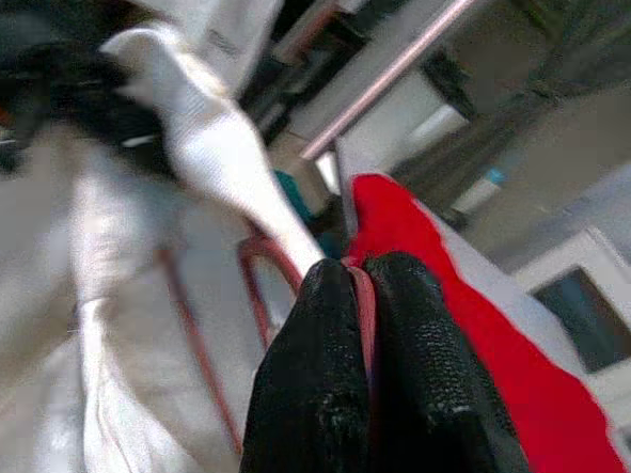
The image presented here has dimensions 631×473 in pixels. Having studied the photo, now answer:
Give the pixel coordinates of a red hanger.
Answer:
[257,299]

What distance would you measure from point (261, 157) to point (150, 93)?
64mm

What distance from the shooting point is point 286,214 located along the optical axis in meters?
0.172

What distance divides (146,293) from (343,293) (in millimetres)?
231

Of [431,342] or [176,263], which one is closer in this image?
[431,342]

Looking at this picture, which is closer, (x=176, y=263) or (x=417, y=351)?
(x=417, y=351)

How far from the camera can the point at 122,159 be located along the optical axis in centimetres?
23.9

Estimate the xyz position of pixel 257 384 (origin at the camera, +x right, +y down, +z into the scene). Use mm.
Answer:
(-9, 23, 66)

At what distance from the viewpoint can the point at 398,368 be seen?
0.062 meters

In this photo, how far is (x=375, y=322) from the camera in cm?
7.3

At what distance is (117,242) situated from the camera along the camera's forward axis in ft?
0.808

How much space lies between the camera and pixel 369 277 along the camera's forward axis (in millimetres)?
85

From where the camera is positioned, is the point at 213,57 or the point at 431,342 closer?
the point at 431,342

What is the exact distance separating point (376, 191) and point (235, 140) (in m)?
0.415

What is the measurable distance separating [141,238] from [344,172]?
392 millimetres

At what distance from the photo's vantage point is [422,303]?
70 millimetres

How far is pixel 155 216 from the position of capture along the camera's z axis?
250 mm

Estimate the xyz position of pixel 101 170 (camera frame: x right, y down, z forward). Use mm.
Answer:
(-118, -37, 237)
